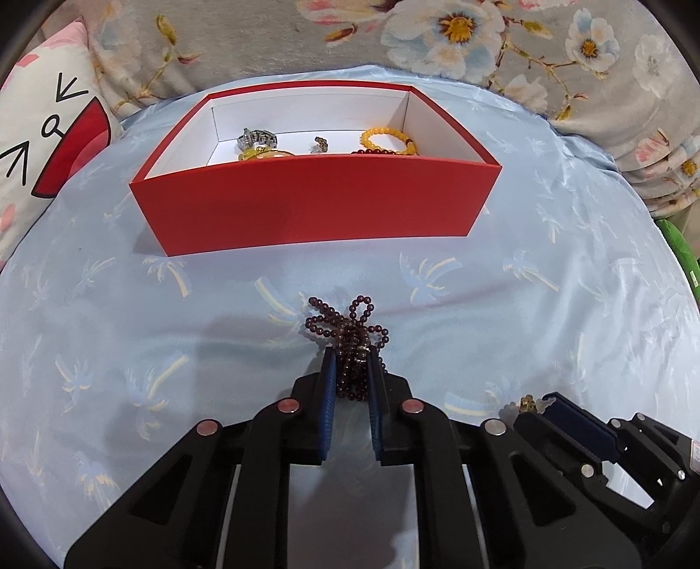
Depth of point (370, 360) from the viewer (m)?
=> 0.109 metres
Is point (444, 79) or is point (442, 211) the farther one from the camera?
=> point (444, 79)
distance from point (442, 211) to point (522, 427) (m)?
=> 0.140 metres
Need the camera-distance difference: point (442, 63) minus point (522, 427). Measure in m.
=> 0.252 metres
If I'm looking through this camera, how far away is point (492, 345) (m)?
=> 0.143 metres
